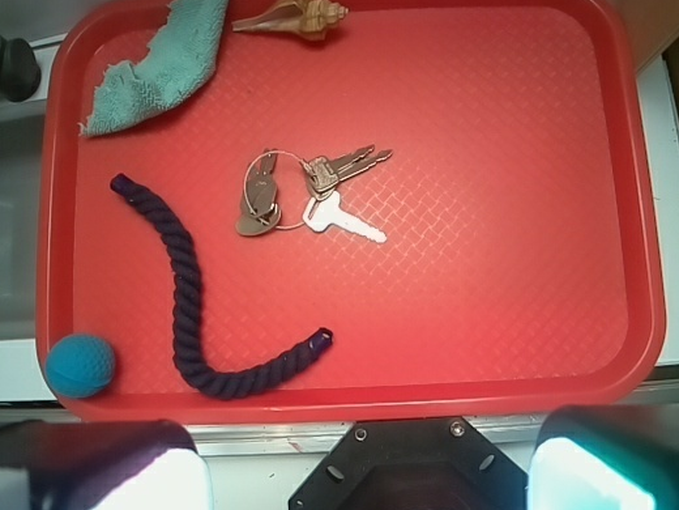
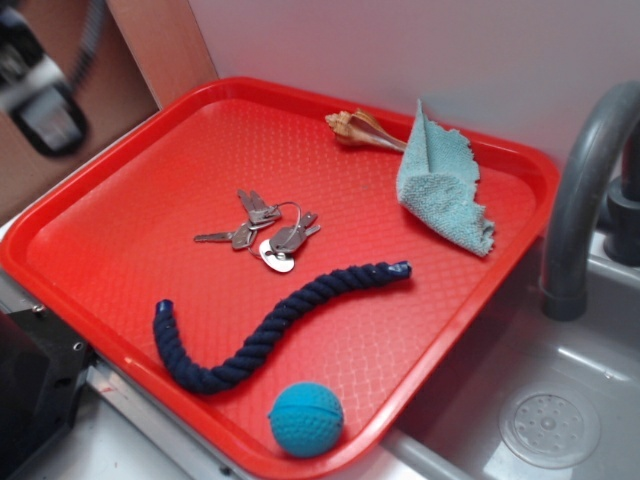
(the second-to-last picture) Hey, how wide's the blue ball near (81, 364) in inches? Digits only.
1.6
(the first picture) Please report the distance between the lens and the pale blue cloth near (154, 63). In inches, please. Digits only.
10.7
